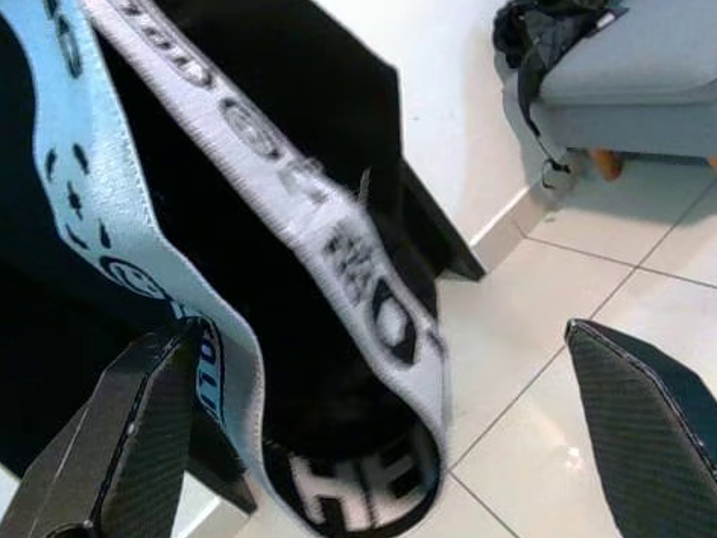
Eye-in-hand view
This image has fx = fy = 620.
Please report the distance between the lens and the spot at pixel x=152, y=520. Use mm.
about 82mm
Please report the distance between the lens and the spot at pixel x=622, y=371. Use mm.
about 96mm
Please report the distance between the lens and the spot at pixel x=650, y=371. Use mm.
about 91mm
